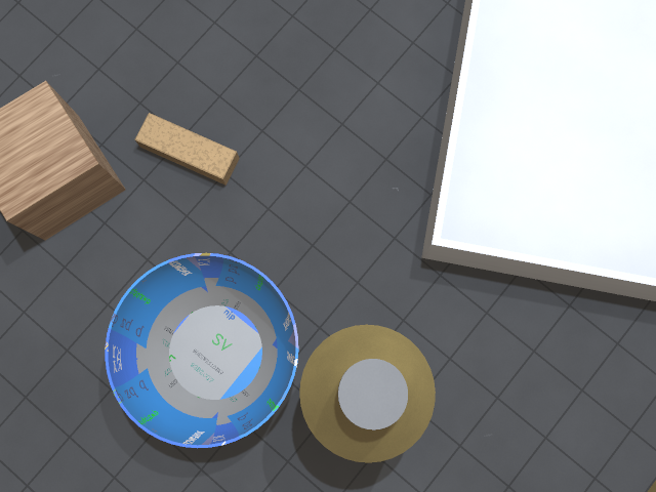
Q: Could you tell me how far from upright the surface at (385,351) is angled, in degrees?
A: 33
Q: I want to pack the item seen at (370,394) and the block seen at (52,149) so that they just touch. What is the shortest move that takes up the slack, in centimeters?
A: 16.7
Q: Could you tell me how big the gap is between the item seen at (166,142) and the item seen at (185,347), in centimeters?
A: 6.4
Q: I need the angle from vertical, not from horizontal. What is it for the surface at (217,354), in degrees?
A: 90
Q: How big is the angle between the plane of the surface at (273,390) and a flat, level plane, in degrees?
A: 66
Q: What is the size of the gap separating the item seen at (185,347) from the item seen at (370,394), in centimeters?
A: 0.6
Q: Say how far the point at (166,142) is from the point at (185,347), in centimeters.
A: 13.2
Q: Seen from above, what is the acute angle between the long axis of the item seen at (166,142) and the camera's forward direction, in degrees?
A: 66
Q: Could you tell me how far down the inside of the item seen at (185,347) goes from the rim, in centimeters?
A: 5.4
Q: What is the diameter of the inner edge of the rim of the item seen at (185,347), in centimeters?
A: 10.6
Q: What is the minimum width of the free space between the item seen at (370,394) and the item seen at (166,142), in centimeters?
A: 12.5
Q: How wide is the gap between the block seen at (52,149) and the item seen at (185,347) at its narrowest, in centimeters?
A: 6.9
